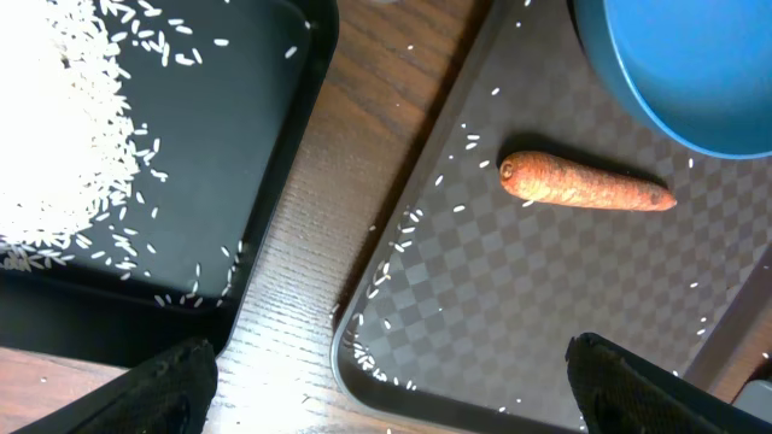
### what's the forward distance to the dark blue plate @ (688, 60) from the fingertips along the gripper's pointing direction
17.7 centimetres

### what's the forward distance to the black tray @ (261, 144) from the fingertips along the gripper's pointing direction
12.0 centimetres

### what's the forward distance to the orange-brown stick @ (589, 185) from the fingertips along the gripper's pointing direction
13.0 centimetres

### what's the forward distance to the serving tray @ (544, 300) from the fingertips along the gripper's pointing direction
13.8 centimetres

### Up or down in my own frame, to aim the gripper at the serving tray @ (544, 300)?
down

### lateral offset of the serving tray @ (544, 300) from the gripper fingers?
10.4 centimetres right

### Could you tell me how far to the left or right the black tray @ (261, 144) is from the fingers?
6.3 centimetres left

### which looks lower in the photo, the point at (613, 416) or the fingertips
the point at (613, 416)

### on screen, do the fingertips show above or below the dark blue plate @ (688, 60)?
below

